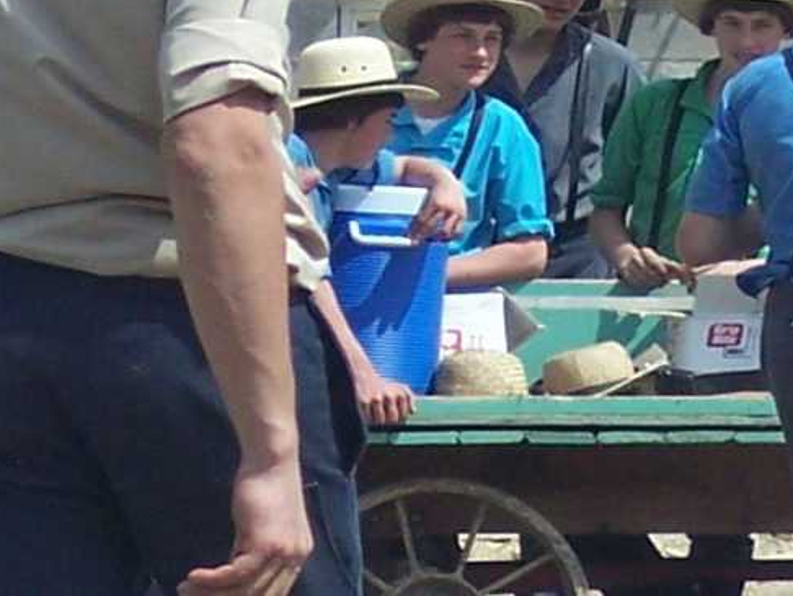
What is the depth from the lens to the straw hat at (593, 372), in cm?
1381.9
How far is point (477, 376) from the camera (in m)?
13.398
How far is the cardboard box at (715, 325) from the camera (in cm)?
1394.4
